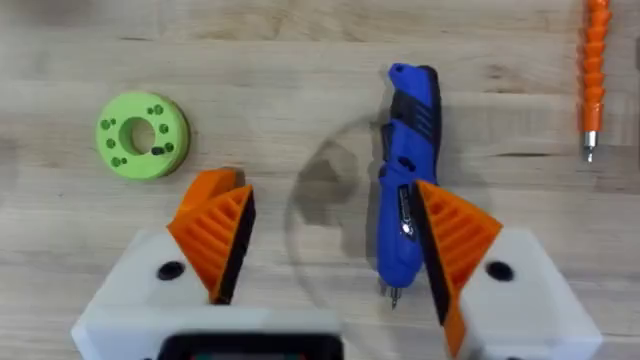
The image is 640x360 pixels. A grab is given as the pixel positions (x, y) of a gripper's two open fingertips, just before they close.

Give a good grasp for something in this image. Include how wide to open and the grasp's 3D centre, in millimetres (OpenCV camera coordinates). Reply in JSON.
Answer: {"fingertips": [[147, 134], [150, 84]], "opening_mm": 51, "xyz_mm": [-181, -68, 377]}

